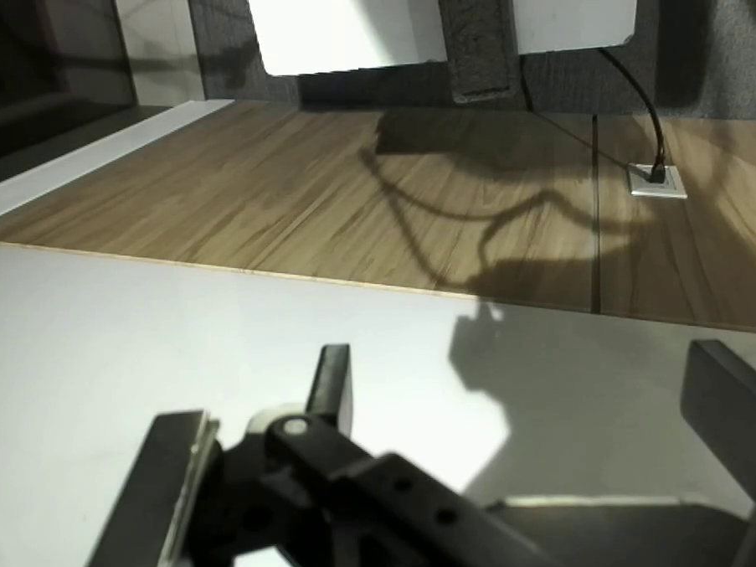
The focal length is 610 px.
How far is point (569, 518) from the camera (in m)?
0.094
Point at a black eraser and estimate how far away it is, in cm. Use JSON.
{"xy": [475, 50], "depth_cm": 44.2}
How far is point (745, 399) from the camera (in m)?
0.132
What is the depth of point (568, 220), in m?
0.893
